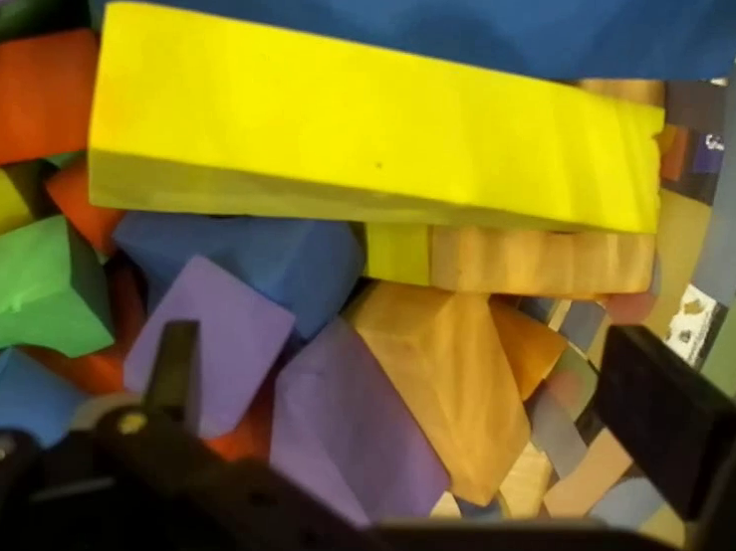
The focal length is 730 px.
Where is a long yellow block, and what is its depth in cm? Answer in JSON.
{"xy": [373, 121], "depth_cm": 18.4}
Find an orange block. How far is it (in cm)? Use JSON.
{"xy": [443, 381], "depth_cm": 24.1}
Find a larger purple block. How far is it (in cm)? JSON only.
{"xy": [353, 431], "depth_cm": 24.1}
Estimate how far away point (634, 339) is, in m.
0.147
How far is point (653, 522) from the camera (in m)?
0.211
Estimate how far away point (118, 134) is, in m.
0.172
